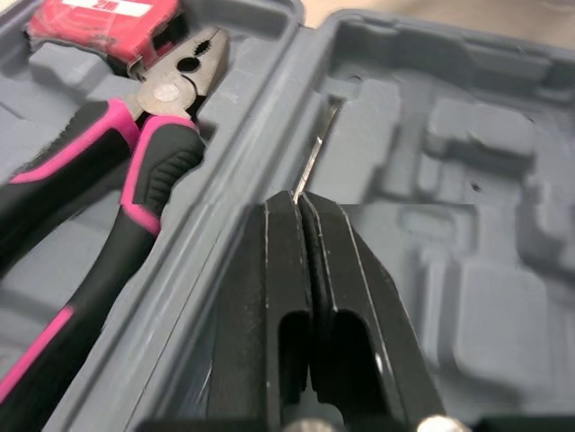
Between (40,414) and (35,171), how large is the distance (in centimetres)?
6.7

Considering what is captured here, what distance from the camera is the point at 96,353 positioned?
0.083m

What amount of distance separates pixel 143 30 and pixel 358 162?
105 mm

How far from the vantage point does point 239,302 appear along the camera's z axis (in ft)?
0.200

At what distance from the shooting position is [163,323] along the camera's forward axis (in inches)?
3.30

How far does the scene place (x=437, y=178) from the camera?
0.375 feet

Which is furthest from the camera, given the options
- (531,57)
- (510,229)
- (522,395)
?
(531,57)

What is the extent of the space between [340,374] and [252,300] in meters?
0.021

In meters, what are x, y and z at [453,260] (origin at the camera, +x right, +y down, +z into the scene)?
(0.046, 0.013, 0.098)

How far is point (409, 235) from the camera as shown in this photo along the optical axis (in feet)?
0.343

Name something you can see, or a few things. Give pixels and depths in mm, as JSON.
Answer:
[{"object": "thin metal rod", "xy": [315, 153], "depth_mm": 118}]

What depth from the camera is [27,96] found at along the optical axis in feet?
0.465

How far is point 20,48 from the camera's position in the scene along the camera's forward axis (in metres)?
0.148

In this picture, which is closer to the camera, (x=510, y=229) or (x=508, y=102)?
(x=510, y=229)

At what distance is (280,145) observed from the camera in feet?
0.382

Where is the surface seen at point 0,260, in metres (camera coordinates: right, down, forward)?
(-0.084, 0.013, 0.102)

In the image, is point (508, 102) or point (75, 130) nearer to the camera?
point (75, 130)

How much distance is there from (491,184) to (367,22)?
86mm
